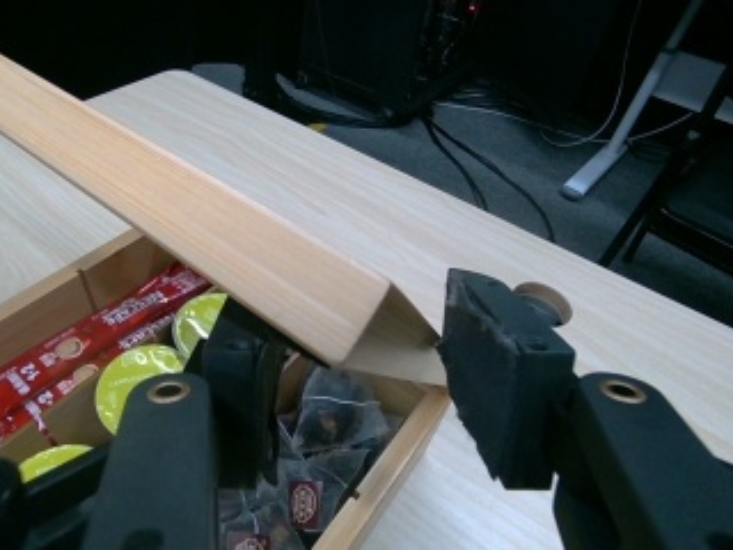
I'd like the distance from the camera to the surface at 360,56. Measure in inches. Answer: It's roughly 68.0 inches from the lens.
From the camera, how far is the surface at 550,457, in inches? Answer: I'd estimate 3.0 inches.
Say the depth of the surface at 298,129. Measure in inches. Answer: Somewhere near 22.8 inches.
